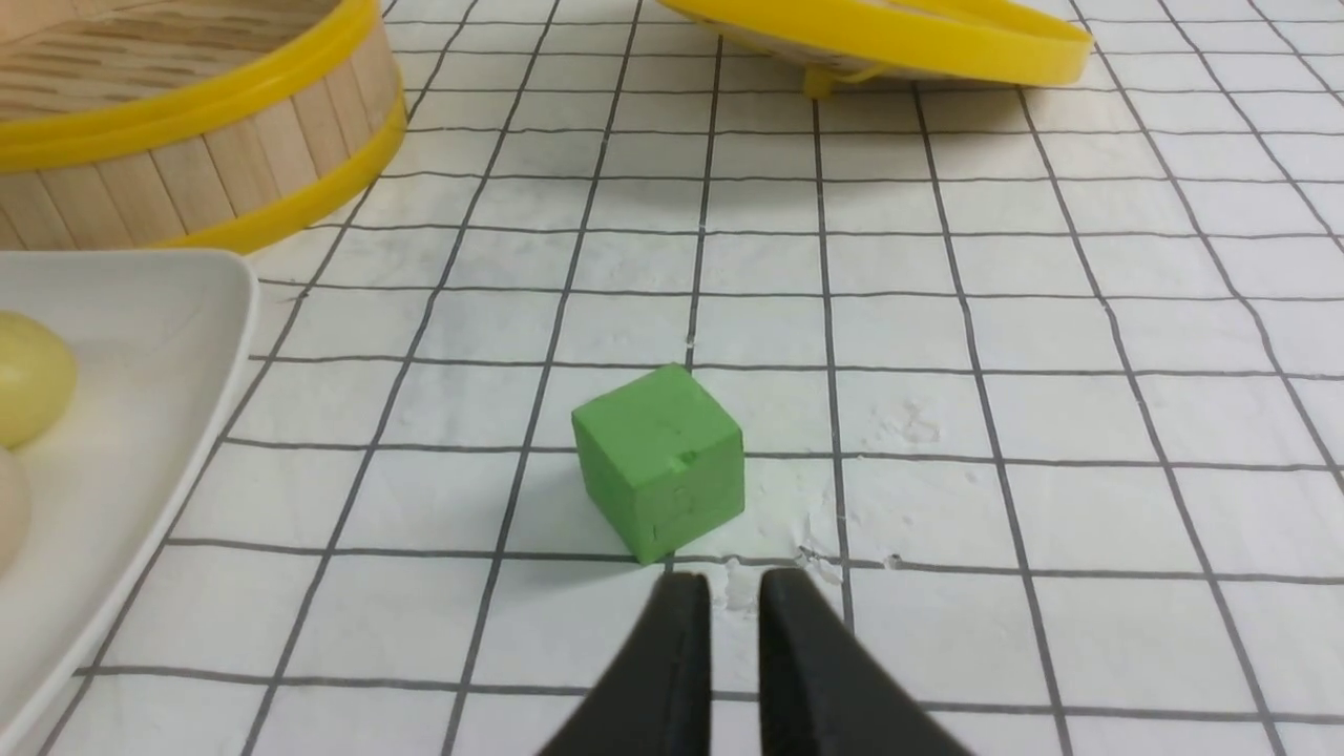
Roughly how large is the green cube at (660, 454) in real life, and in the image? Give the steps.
Real size ≈ 4.7 cm
Edges: (620, 386), (706, 533)
Size in pixels = √((706 - 620)² + (533 - 386)²) = 170 px
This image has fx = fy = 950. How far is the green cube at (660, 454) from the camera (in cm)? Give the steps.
Distance from the camera = focal length · real size / size in pixels = 950 · 4.7 / 170 = 26.3 cm
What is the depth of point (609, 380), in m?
0.315
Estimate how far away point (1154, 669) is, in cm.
23.3
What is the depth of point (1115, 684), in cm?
23.0
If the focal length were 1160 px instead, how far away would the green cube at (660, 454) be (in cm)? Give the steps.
Distance from the camera = focal length · real size / size in pixels = 1160 · 4.7 / 170 = 32.1 cm
